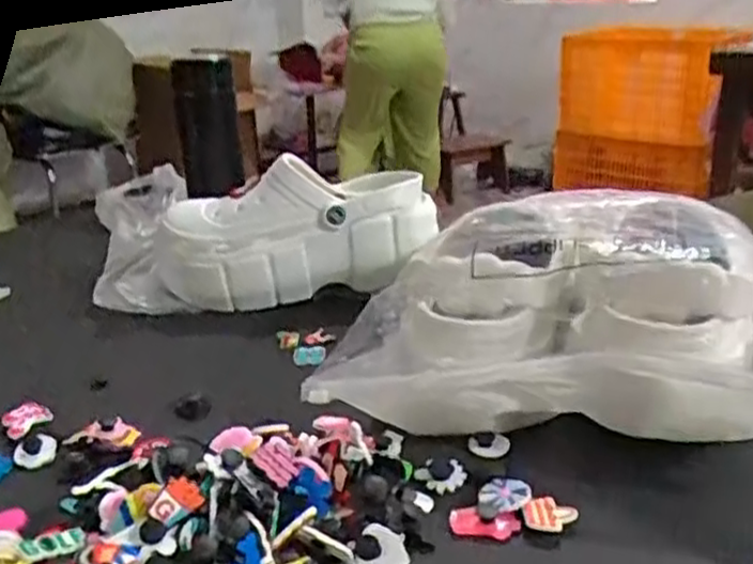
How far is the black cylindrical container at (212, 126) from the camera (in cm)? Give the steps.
Endpoints: (200, 56), (216, 196)
Real size ≈ 14.6 cm
Size in pixels = √((216 - 200)² + (196 - 56)²) = 141 px
Focal length ≈ 780 px
Distance = focal length × real size / size in pixels = 780 × 14.6 / 141 = 80.8 cm
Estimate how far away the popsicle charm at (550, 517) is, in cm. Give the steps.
Endpoints: (521, 508), (577, 519)
Real size ≈ 2.9 cm
Size in pixels = √((577 - 521)² + (519 - 508)²) = 57 px
Distance = focal length × real size / size in pixels = 780 × 2.9 / 57 = 39.7 cm
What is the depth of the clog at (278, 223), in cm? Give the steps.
Endpoints: (155, 249), (436, 205)
Real size ≈ 24.9 cm
Size in pixels = √((436 - 155)² + (249 - 205)²) = 284 px
Distance = focal length × real size / size in pixels = 780 × 24.9 / 284 = 68.4 cm
